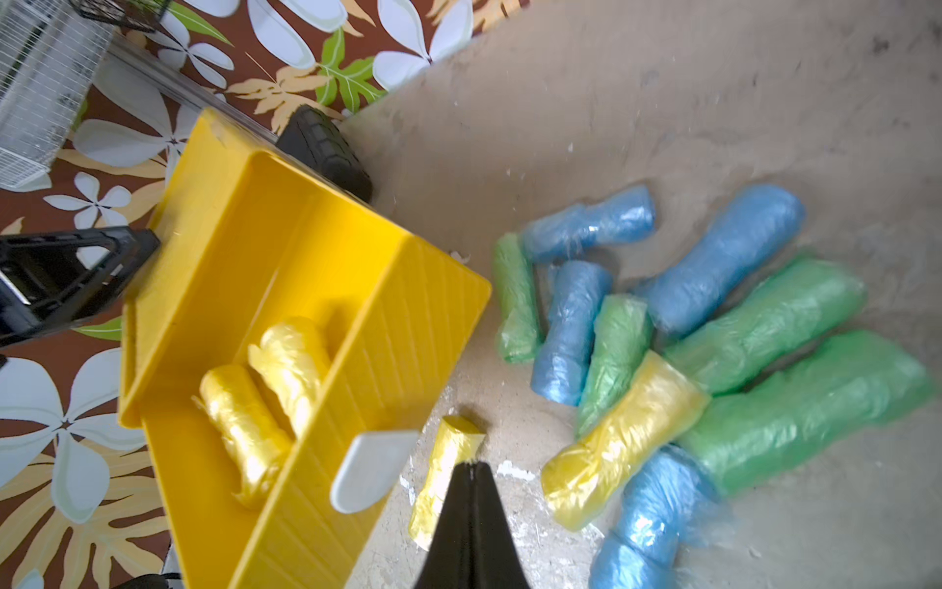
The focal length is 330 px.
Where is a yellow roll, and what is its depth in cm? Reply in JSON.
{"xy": [662, 406], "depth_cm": 17.6}
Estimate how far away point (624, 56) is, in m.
0.329
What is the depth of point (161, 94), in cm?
65.4
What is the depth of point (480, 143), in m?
0.416
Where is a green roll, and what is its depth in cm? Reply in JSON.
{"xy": [812, 295], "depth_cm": 18.1}
